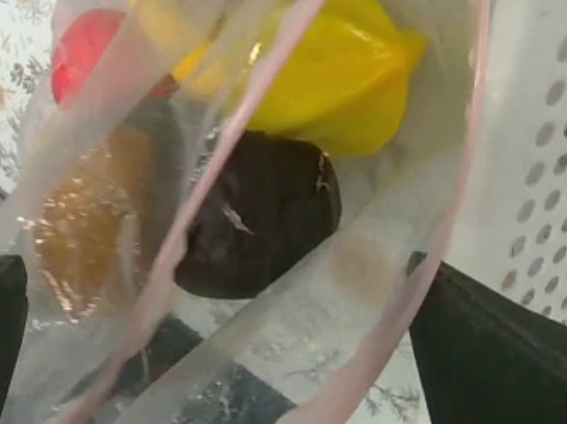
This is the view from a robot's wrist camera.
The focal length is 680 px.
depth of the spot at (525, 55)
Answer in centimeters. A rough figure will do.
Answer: 16 cm
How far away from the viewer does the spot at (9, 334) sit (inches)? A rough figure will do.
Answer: 5 in
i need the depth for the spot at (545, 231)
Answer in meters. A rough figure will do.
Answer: 0.21 m
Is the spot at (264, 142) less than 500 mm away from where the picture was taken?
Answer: yes
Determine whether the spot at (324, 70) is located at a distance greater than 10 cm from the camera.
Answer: yes
